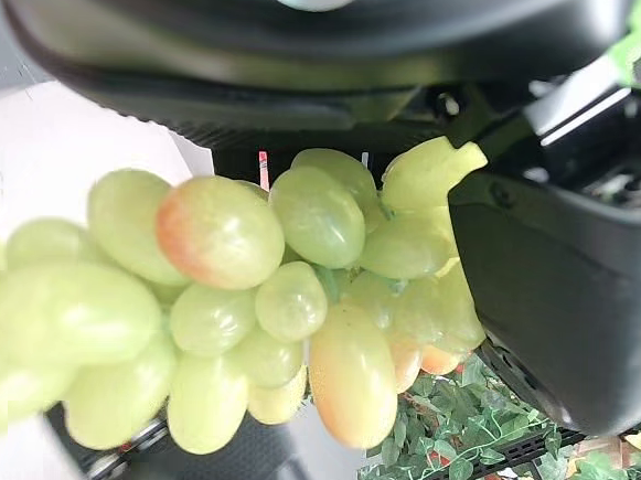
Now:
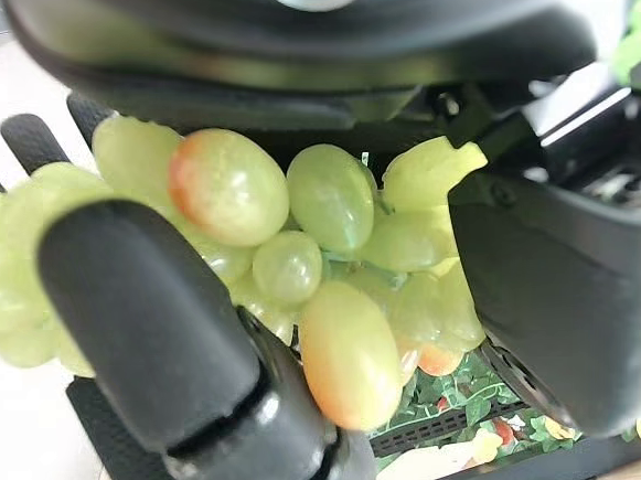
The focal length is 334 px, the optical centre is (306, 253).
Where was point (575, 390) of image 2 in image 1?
on the gripper
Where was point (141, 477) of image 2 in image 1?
out of view
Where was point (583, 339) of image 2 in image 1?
on the gripper
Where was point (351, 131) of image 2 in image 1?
on the gripper
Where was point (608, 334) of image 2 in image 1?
on the gripper
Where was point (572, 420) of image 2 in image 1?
on the gripper
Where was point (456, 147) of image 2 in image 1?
on the gripper
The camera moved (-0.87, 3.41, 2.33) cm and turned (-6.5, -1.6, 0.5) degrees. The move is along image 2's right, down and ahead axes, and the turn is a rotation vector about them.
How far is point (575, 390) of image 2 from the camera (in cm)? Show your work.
Same point in image 1: it moves with the camera, so can't triangulate
Estimated depth ≈ 6.4 cm
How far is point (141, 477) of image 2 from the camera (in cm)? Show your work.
Same point in image 1: out of view, so can't triangulate
Estimated depth ≈ 6.8 cm
